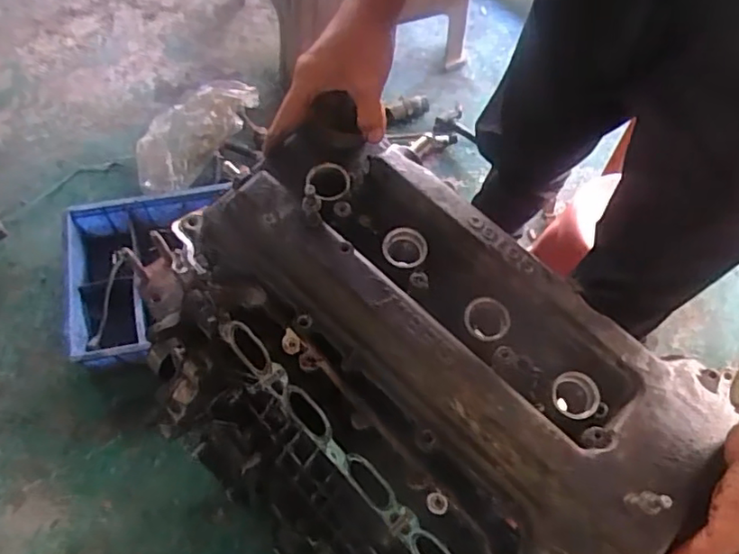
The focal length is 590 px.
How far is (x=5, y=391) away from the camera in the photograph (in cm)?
102.5

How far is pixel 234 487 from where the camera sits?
2.716ft

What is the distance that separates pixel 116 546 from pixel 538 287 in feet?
2.75

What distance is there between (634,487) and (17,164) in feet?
4.38

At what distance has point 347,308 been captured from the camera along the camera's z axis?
45.8cm

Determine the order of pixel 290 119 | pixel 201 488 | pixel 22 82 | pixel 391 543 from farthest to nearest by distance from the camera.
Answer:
pixel 22 82, pixel 201 488, pixel 391 543, pixel 290 119

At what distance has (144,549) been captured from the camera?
0.93 meters

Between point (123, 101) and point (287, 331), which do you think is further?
point (123, 101)

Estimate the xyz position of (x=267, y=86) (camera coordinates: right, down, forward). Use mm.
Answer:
(-235, -435, 1402)

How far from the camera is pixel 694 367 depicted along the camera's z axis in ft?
1.50

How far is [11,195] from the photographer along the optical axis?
1223 mm

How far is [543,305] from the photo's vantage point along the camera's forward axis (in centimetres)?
46.2

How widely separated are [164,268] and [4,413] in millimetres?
591

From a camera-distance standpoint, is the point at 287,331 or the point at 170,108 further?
the point at 170,108

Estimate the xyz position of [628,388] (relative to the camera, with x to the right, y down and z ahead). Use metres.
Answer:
(0.194, 0.084, 0.432)

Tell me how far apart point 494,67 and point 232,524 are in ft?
3.87

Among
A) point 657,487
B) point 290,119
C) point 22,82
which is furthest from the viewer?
point 22,82

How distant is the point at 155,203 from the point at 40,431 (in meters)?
0.47

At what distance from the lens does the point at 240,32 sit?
1.50 metres

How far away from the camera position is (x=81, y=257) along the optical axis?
109.5 centimetres

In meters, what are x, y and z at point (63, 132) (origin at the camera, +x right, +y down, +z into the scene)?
(-0.670, -0.311, 1.328)

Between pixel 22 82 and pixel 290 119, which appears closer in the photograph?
pixel 290 119

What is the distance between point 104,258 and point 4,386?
0.935ft
